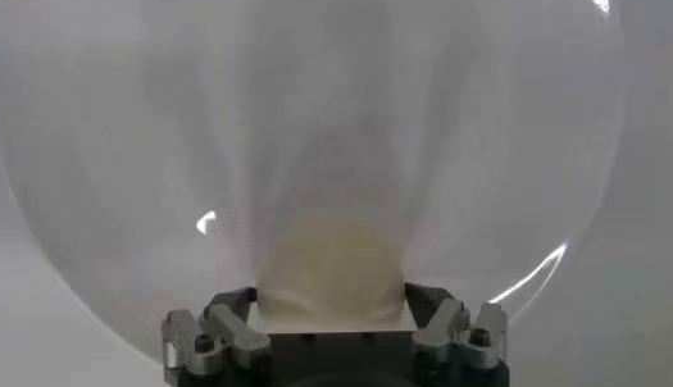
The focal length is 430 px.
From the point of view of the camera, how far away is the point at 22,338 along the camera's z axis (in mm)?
226

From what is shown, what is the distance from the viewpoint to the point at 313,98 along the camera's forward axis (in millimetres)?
234

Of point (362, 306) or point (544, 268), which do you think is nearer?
point (362, 306)

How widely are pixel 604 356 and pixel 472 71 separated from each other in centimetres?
21.3

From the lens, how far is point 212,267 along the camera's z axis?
238mm

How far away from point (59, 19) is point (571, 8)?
0.26 meters

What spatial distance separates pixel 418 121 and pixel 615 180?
137 mm

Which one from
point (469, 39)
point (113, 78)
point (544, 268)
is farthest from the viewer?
point (544, 268)

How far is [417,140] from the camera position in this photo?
24.6cm

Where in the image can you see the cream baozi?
[330, 276]

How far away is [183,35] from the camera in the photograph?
216 mm

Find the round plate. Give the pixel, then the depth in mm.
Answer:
[291, 115], 234 mm

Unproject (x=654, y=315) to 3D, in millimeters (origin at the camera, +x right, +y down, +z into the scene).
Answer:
(215, 83, 291)

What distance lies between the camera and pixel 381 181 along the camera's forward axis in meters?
0.25

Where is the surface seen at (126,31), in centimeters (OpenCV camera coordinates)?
(-10.5, -8.1, 20.8)

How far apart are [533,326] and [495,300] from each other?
3.8cm

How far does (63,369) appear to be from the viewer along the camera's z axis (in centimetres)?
23.2

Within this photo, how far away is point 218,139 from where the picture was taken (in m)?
0.23

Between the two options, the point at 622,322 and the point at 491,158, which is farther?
the point at 622,322
